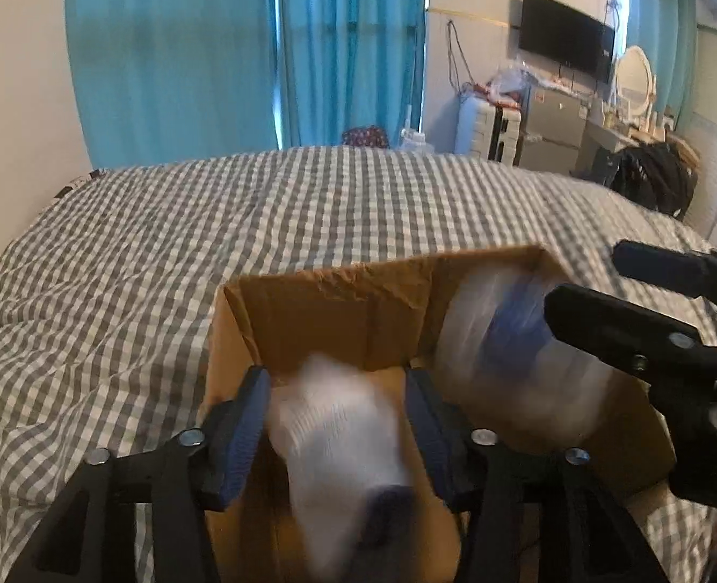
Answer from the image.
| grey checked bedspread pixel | <134, 256> |
